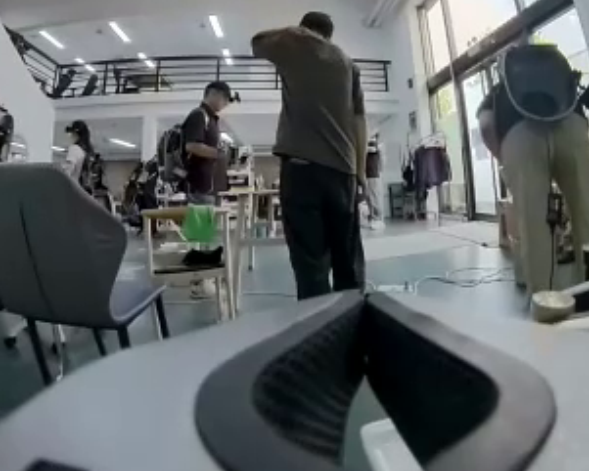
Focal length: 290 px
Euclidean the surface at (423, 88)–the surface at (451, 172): 185.0 centimeters.
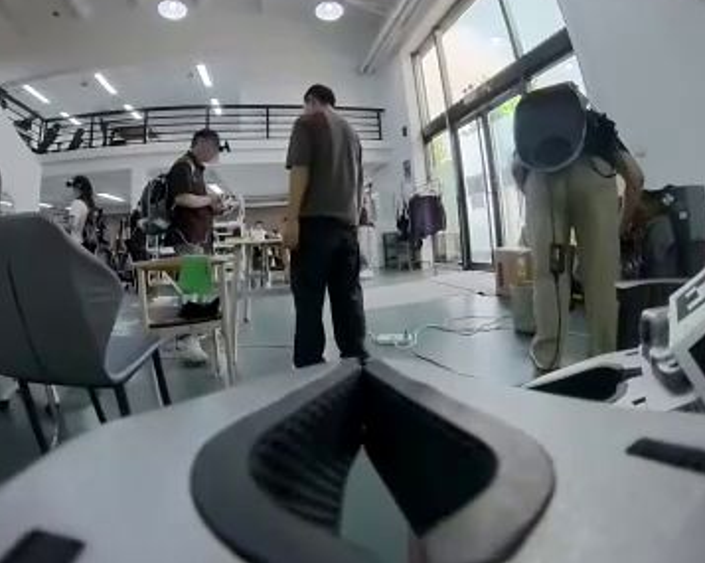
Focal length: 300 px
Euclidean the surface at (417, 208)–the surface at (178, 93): 563.5 centimeters.
